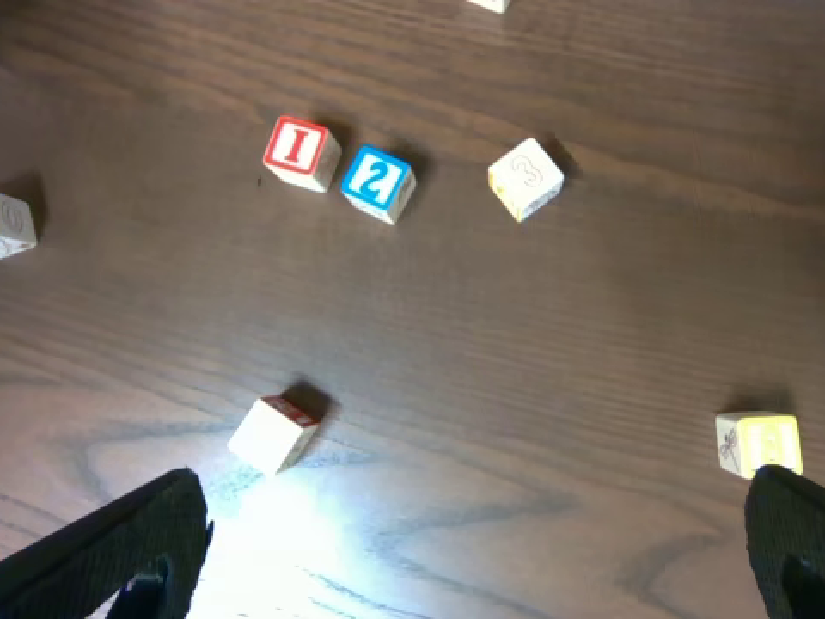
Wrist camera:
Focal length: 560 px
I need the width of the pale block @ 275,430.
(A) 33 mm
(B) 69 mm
A
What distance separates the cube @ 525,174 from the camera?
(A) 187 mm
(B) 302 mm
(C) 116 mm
B
